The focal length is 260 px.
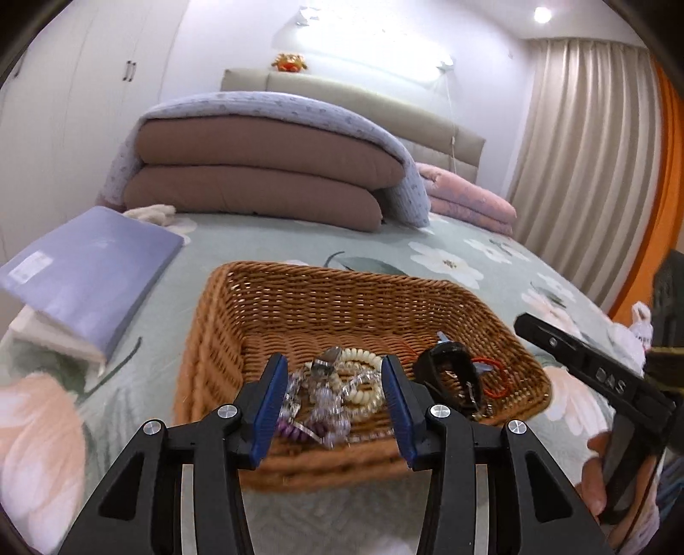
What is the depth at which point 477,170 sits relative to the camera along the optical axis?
167.7cm

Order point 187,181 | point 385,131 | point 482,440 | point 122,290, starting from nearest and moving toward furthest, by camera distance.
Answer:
1. point 482,440
2. point 122,290
3. point 187,181
4. point 385,131

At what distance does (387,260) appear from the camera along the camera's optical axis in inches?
19.40

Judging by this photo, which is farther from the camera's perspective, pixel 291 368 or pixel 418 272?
pixel 418 272

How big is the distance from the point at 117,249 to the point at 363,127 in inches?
21.01

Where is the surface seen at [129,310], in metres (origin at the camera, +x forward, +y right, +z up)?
(0.208, -0.211, -0.019)

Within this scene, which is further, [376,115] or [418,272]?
[376,115]

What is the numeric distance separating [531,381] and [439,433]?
0.652 ft

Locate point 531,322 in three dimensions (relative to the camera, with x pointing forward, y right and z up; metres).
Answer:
(0.149, 0.138, -0.021)

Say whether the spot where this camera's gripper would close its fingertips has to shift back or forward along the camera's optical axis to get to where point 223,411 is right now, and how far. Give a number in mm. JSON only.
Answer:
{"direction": "back", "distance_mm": 53}

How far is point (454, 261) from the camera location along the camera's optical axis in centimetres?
59.2

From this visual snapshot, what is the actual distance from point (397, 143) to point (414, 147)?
1.21 meters

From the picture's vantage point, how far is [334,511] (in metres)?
0.12

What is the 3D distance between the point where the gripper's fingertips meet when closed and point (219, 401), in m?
0.07

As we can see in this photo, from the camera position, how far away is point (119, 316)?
19.2 centimetres

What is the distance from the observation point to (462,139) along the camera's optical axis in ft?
5.03

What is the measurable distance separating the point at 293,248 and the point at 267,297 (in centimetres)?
21.7

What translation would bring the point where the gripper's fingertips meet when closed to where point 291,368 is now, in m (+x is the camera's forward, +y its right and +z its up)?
(0.074, -0.036, -0.027)

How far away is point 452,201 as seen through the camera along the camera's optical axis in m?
1.17

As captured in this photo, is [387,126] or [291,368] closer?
[291,368]

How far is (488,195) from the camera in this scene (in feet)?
3.91

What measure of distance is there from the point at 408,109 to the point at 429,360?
177.7 cm

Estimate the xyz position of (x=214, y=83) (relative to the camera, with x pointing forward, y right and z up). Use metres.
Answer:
(1.196, -0.804, 1.380)

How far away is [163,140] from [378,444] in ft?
1.99

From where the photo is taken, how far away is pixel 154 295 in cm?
25.4

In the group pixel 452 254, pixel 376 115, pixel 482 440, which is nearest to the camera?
pixel 482 440

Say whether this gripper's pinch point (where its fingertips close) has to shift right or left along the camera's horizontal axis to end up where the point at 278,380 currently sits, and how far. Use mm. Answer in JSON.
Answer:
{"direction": "left", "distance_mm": 24}
